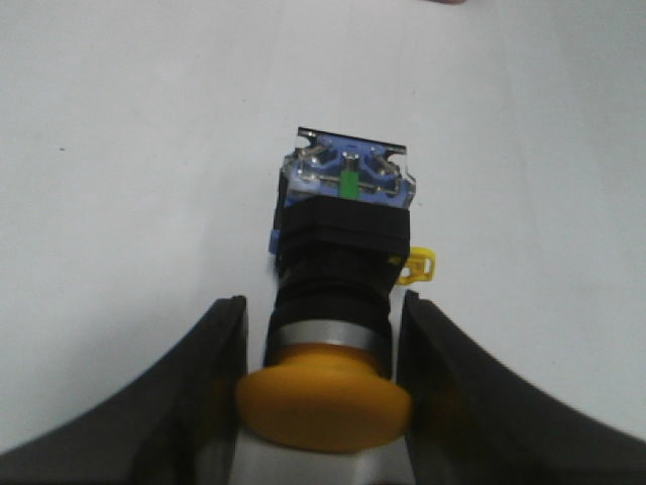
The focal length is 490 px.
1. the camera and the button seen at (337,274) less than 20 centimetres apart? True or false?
True
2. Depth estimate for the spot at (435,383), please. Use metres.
Approx. 0.092 metres
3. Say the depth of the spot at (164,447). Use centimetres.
Approx. 6.6 centimetres
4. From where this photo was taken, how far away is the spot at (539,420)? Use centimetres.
Approx. 7.0 centimetres
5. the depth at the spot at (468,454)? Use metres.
Approx. 0.074 metres
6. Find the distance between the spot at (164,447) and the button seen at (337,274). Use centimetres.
Approx. 5.5 centimetres
